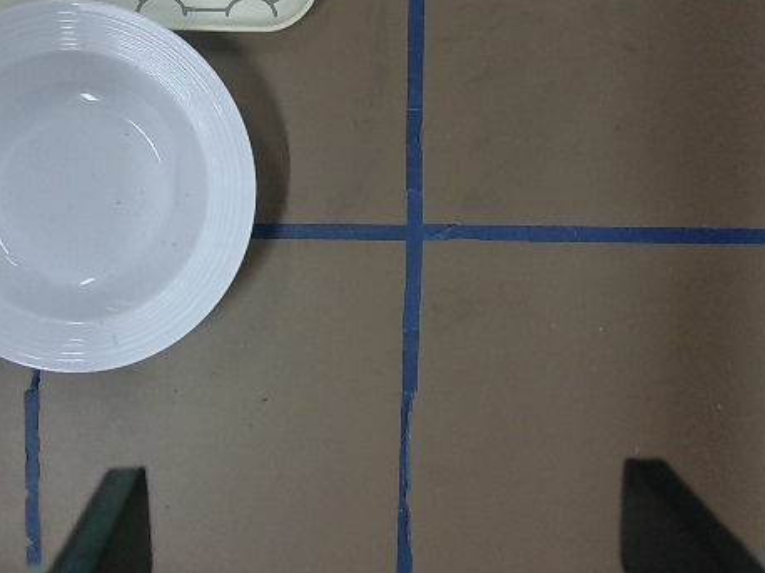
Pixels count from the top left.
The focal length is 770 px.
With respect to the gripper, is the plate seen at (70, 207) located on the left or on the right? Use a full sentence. With respect to the fingers, the plate seen at (70, 207) is located on the left.
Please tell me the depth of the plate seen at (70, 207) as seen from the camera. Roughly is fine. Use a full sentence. From where the picture was taken, the plate seen at (70, 207) is about 19 in away.
